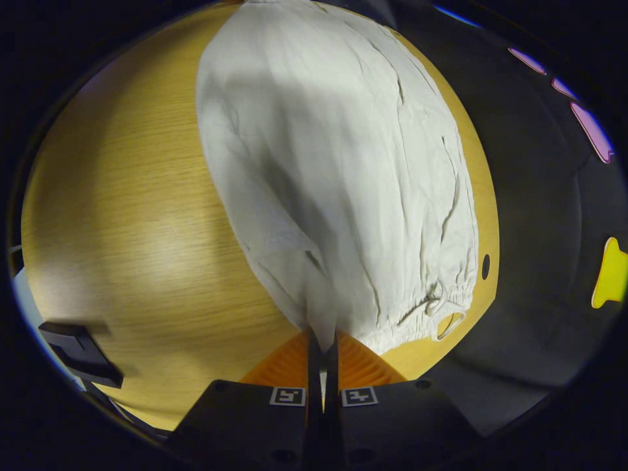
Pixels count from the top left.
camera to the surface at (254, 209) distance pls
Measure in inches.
Approx. 4.6 inches.
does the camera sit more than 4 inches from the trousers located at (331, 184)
Yep.
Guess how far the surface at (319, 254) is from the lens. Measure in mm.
Approx. 136 millimetres.
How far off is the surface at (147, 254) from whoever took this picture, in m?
Approx. 0.090 metres.
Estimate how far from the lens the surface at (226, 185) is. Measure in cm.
Approx. 11.1 centimetres.
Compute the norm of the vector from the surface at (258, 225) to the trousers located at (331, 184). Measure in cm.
Approx. 6.2 centimetres.
